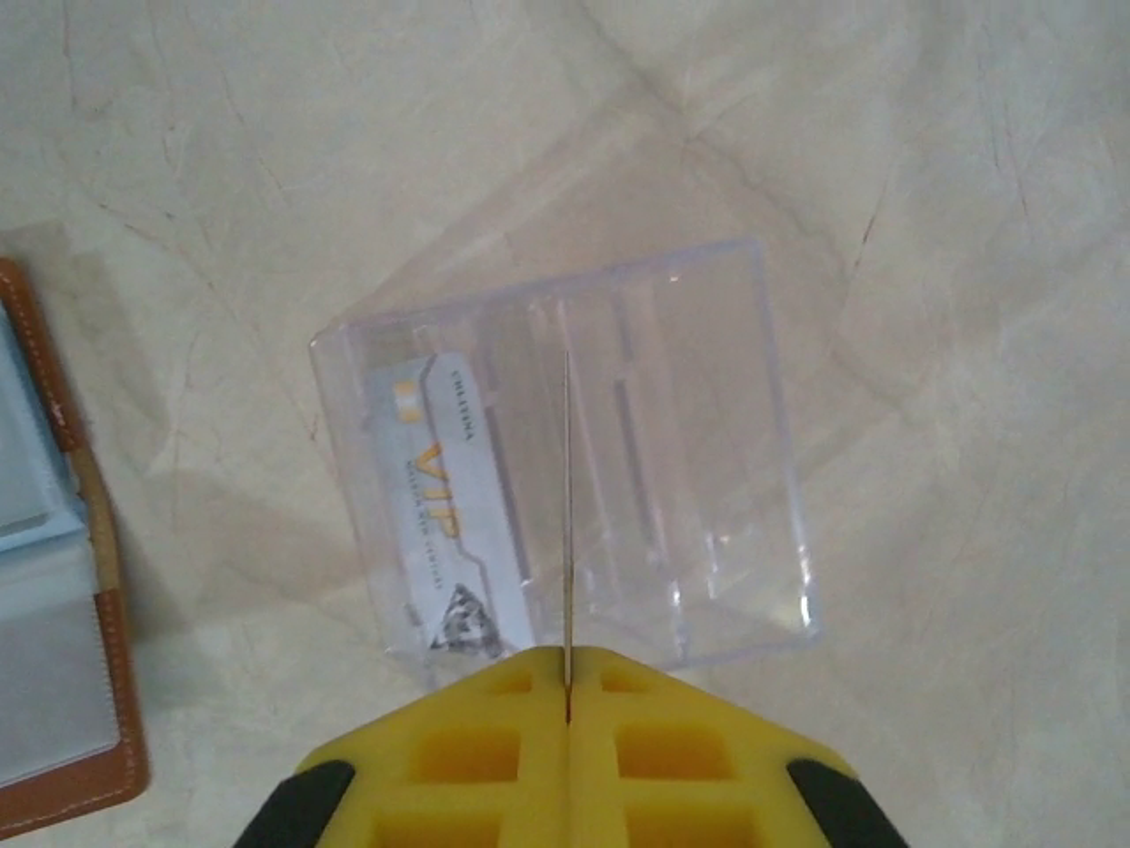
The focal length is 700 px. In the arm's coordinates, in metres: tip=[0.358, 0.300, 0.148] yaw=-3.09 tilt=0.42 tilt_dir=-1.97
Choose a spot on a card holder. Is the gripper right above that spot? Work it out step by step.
Card holder: at (73, 755)
Where the gripper would land: (500, 531)
Error right in the picture ≈ -0.117 m
Error up in the picture ≈ -0.063 m
Picture right, in the arm's axes = (cos(yaw), sin(yaw)) = (cos(-3.09), sin(-3.09)) = (-0.999, -0.052)
Picture up, in the arm's axes = (-sin(yaw), cos(yaw)) = (0.052, -0.999)
Move = error right × picture right + error up × picture up = -0.117 × (-0.999, -0.052) + (-0.063) × (0.052, -0.999) = (0.114, 0.069) m
New position = tip + move = (0.358, 0.300) + (0.114, 0.069) = (0.472, 0.369) m
Length of the move = √(0.114² + 0.069²) = 0.133 m
Lined up (within 0.02 m)? 0.133 ≥ 0.02, so no
